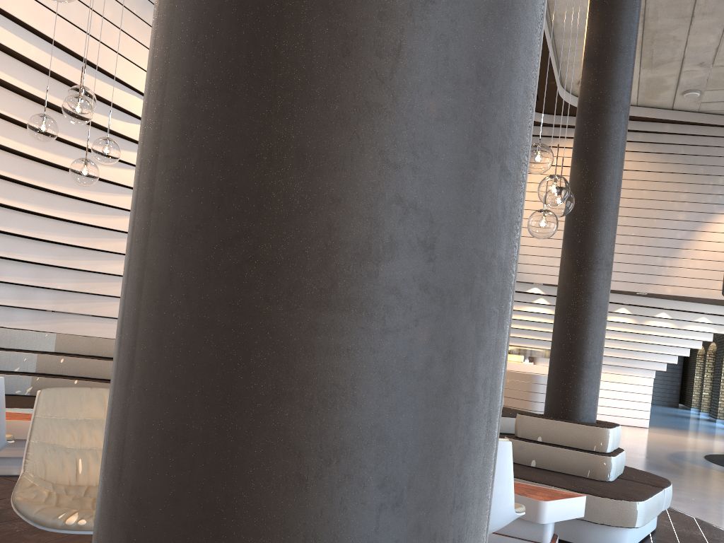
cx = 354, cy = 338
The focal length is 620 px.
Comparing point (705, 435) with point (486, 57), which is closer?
point (486, 57)

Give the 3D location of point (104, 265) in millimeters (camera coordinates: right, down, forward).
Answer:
(-2070, -609, 5166)

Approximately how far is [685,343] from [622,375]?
4.78ft

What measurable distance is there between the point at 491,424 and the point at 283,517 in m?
0.20

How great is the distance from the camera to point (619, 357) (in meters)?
13.6

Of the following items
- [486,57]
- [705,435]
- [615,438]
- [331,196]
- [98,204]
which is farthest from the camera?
[705,435]

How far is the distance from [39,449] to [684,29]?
10.1 meters

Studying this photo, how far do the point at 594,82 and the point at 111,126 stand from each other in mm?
3656

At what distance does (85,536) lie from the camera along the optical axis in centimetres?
306

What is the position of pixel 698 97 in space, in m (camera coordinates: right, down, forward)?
(6.12, -4.30, 11.11)

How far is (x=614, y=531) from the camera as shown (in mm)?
3755

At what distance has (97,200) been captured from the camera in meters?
4.96

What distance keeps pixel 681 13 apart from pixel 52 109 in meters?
8.37

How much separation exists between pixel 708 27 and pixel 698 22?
21cm

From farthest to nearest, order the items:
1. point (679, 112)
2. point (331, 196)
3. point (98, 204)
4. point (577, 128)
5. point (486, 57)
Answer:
point (679, 112)
point (98, 204)
point (577, 128)
point (486, 57)
point (331, 196)

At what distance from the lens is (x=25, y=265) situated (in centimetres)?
489

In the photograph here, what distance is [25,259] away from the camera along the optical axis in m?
4.81

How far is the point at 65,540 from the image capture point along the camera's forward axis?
298 centimetres

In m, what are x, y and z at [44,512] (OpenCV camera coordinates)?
(-1.07, 0.60, 2.15)

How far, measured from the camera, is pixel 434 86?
1.51ft

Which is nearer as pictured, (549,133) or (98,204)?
(98,204)

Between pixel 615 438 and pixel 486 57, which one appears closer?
pixel 486 57

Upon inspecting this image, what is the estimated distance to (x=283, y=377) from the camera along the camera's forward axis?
441mm
